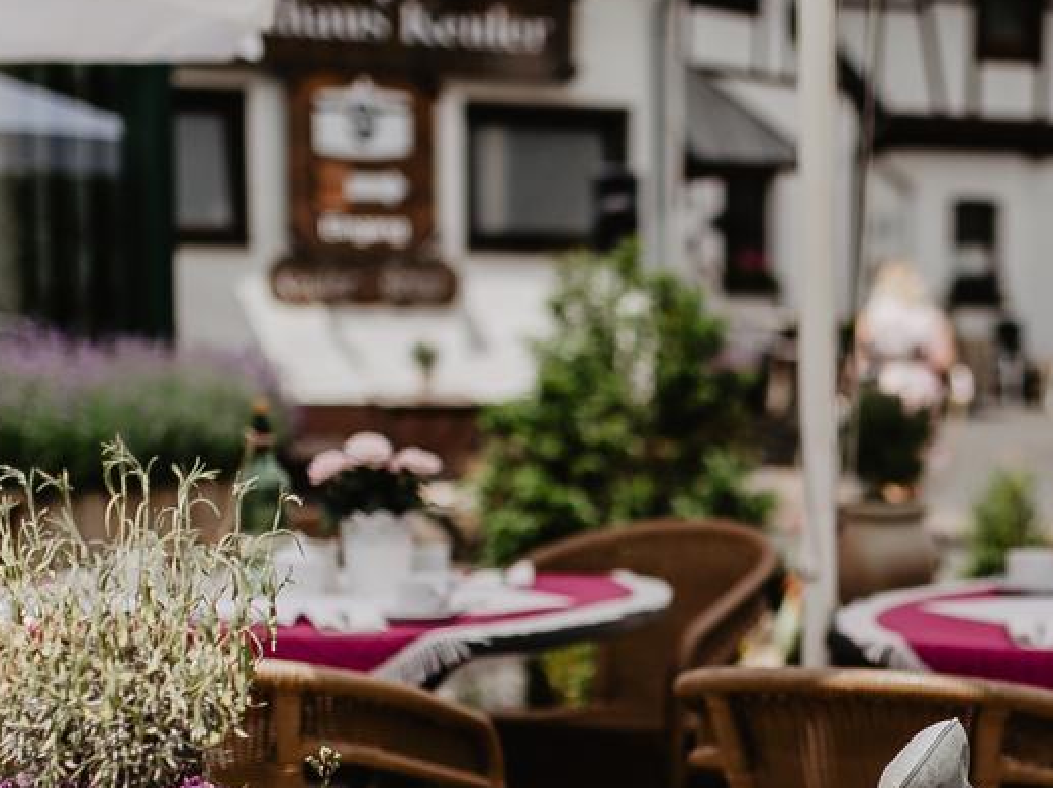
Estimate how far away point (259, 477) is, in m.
4.410
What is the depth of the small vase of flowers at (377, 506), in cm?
463.3
